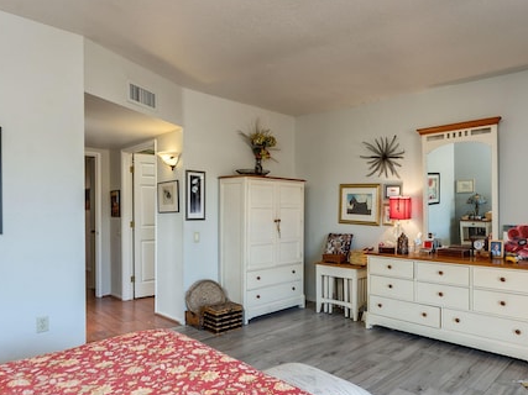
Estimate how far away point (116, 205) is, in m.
5.271
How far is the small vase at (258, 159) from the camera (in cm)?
459.0
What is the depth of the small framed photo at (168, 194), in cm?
424.6
